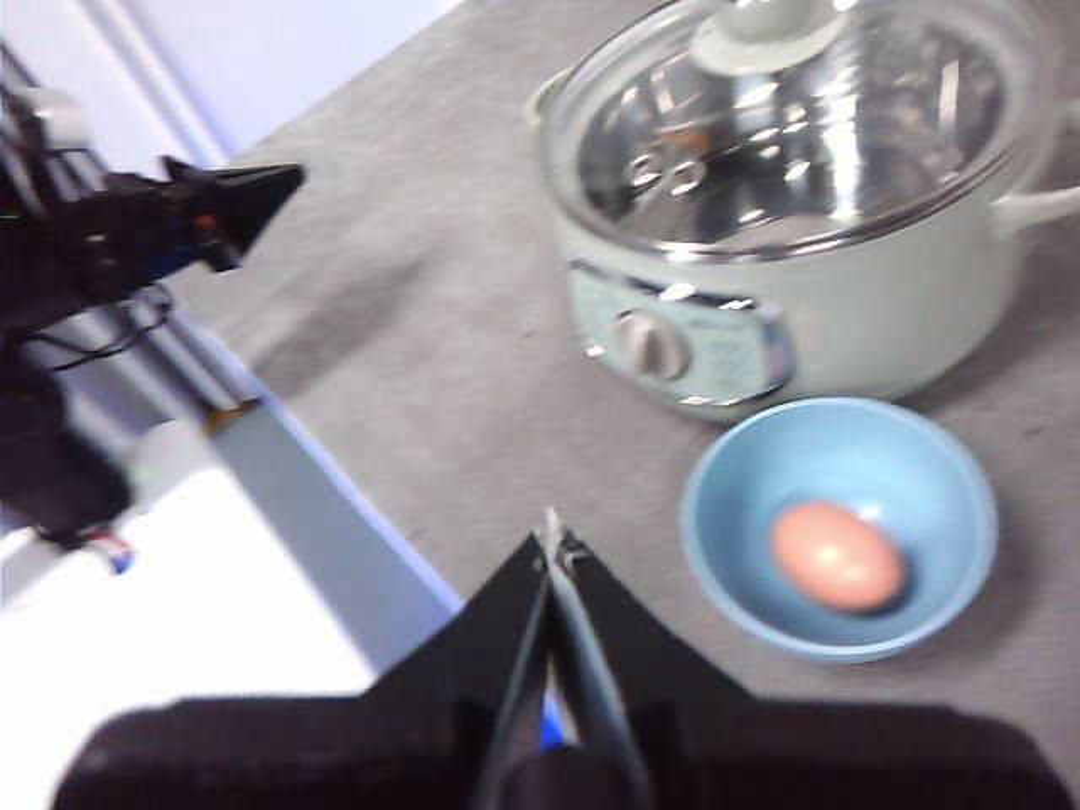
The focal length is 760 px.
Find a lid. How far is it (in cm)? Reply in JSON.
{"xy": [785, 151], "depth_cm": 46.1}
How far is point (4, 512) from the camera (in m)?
0.479
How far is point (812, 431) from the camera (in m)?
0.367
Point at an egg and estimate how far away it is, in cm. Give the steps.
Position in the image: (834, 556)
Endpoints: (811, 598), (860, 519)
Size in the image = sqrt((860 - 811)^2 + (598 - 519)^2) = 93 px
Actual size ≈ 4.1 cm
Distance = focal length * actual size / size in the image = 760 * 4.1 / 93 = 33.5 cm
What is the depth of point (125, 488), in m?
0.529
